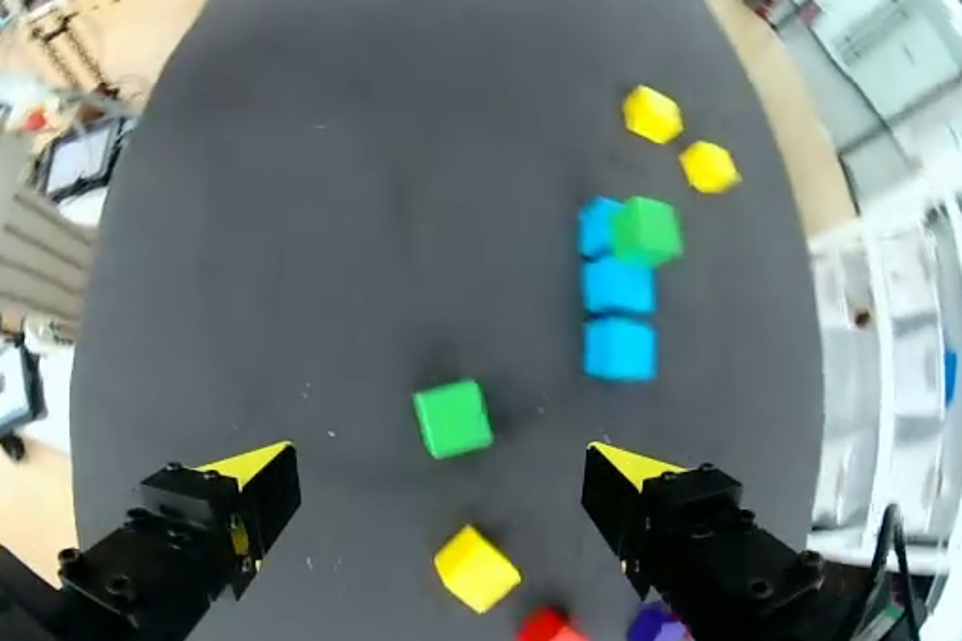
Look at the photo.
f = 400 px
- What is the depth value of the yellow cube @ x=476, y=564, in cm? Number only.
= 16.7
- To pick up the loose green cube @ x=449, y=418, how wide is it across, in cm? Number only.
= 3.4
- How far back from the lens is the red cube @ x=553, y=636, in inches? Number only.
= 6.6
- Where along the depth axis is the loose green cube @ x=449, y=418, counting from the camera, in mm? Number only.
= 181
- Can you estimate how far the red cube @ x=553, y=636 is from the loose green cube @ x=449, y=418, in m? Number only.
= 0.153
